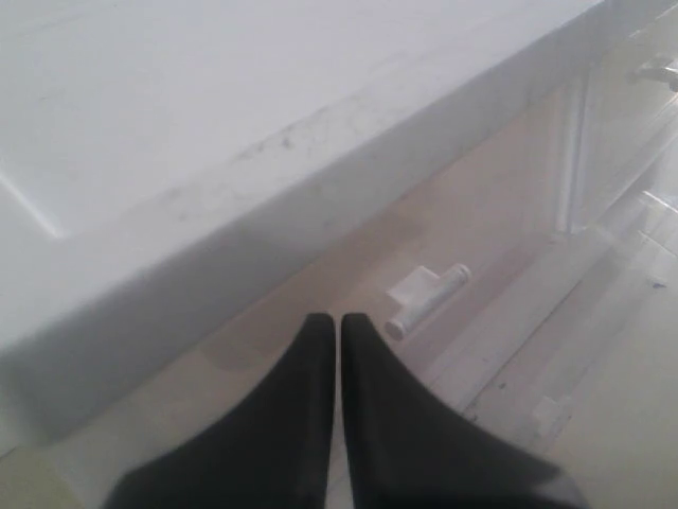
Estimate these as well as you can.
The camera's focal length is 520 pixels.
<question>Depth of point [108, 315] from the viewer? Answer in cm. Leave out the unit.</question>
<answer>8.7</answer>
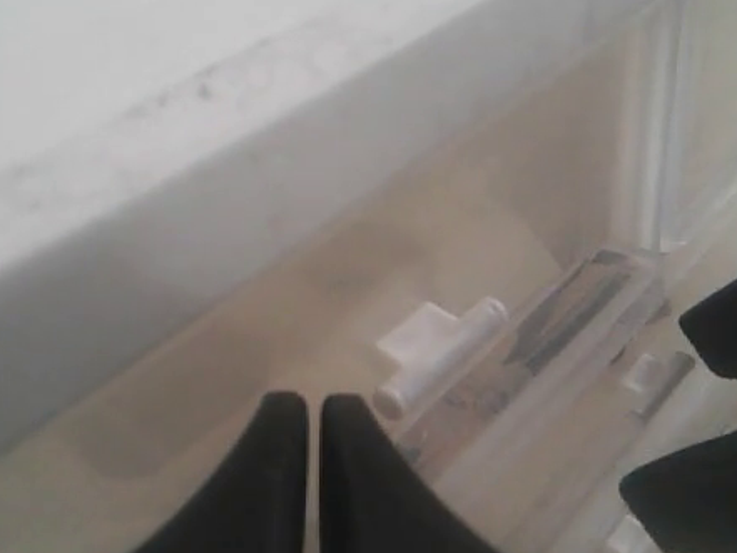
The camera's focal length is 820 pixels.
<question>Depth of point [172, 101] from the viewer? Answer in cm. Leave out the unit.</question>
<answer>11.4</answer>
